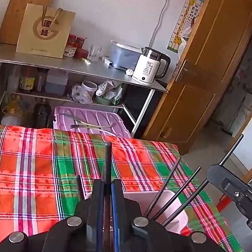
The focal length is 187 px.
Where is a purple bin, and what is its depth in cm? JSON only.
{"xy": [104, 118], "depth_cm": 147.0}
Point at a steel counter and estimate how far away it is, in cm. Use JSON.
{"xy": [62, 65], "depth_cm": 101.3}
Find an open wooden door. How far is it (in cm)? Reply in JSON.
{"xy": [208, 54], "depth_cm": 121.1}
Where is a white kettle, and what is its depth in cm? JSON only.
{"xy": [150, 69], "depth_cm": 113.3}
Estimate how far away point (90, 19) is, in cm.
121.4
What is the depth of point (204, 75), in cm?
134.5
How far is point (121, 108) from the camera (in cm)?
160.6
